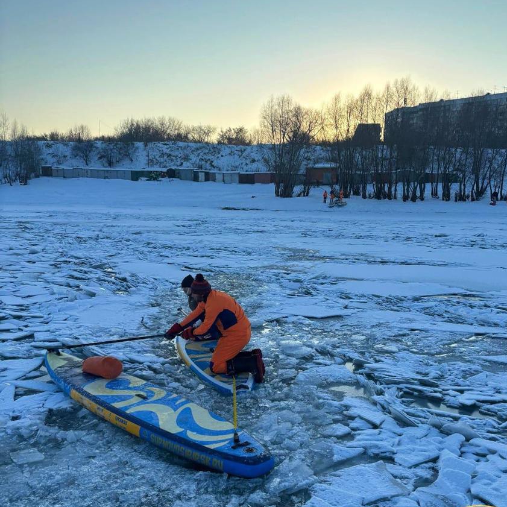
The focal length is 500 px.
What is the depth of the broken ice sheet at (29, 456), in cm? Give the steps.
Edge pixels: (11, 459), (43, 453)
Physical size ≈ 26.8 cm
Size in pixels = √((43 − 11)² + (459 − 453)²) = 33 px
Distance = focal length × physical size / size in pixels = 500 × 26.8 / 33 = 406.1 cm
